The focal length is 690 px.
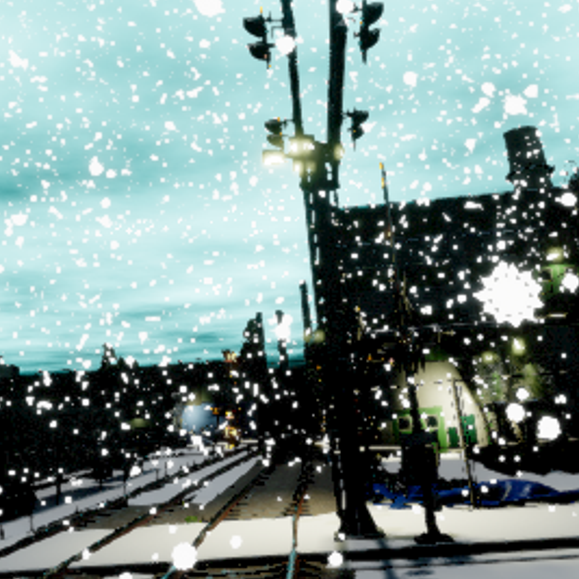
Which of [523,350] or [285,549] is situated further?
[523,350]

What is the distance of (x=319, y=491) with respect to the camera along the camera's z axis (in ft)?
85.7

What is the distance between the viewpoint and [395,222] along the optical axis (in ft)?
151

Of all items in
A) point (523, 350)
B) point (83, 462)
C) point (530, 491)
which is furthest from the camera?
point (83, 462)

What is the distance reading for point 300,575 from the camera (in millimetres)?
13366

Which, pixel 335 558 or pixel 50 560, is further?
pixel 50 560

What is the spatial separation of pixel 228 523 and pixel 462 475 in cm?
1309

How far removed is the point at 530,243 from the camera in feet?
149

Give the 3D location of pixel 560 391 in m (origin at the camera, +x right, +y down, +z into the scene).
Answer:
(10.05, 3.40, 28.14)

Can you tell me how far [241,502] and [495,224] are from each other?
92.4 feet

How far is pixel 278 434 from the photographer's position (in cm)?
4424

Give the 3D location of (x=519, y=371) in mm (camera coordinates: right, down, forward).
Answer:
(10442, 3309, 34211)

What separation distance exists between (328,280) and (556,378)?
15.1 metres

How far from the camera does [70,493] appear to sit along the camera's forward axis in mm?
38822

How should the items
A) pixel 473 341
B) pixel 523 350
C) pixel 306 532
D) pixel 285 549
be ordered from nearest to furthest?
pixel 285 549
pixel 306 532
pixel 523 350
pixel 473 341

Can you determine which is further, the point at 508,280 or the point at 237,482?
the point at 237,482

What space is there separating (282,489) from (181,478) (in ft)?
34.7

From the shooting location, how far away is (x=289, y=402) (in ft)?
146

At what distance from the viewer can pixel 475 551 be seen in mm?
14579

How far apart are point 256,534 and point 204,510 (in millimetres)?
6586

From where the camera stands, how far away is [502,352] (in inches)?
1428

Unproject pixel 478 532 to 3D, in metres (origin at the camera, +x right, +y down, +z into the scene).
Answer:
(3.74, 4.63, 15.73)

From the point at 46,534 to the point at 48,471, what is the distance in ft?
43.0
